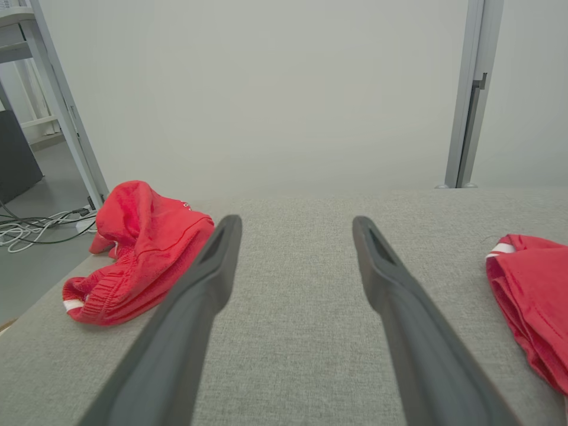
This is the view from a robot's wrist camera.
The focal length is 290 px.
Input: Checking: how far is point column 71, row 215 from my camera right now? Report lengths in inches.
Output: About 54.1 inches from the camera.
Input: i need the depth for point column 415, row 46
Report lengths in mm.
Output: I'd estimate 577 millimeters.
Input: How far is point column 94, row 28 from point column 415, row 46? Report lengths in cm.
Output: Around 74.2 centimeters.
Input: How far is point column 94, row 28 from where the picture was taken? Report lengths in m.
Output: The depth is 0.689 meters.
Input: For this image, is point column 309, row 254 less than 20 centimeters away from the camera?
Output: no
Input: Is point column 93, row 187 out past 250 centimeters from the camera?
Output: no
